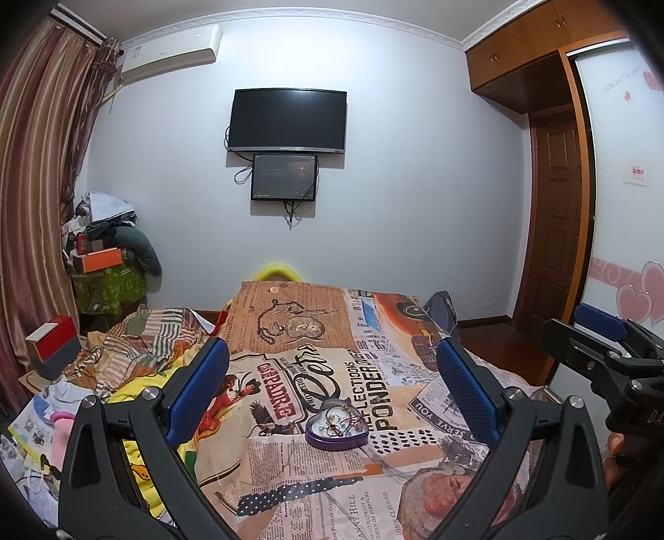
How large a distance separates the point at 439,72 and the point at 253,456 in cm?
239.5

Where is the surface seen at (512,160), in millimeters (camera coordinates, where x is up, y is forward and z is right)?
(954, 1718, 1605)

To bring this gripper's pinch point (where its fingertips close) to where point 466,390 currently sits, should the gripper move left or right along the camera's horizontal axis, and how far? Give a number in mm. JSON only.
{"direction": "right", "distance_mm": 48}

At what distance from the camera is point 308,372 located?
51.1cm

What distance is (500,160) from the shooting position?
5.586ft

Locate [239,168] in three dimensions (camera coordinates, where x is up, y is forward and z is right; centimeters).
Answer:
(63.8, 147.8, -60.3)

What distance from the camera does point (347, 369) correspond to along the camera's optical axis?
0.53 metres

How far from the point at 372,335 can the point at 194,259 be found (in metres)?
1.34

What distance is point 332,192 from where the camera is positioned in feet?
5.25

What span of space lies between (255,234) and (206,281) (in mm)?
485

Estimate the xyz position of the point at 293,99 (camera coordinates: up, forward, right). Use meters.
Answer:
(1.062, 1.347, -0.251)

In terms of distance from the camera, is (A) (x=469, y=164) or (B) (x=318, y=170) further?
(A) (x=469, y=164)

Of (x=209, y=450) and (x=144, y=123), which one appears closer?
(x=209, y=450)

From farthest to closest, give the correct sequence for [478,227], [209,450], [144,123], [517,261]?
[517,261] > [478,227] > [144,123] > [209,450]

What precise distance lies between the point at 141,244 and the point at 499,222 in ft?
8.93

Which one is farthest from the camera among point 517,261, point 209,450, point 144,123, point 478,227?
point 517,261

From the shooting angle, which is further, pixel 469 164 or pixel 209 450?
pixel 469 164

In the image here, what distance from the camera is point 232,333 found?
705 millimetres

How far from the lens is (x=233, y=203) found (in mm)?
1526

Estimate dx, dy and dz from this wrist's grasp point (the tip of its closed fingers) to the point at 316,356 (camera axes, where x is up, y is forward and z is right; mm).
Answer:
(-182, 470, -40)

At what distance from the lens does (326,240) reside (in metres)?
1.67

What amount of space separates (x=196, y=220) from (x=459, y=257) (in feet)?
6.37

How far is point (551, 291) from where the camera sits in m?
1.50

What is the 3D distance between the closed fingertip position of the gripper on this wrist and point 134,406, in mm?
101

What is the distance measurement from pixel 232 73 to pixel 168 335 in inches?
66.61

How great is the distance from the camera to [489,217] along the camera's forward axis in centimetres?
180.1

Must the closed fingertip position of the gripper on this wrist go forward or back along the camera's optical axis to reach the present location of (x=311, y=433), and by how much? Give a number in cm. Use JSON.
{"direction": "forward", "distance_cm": 20.7}
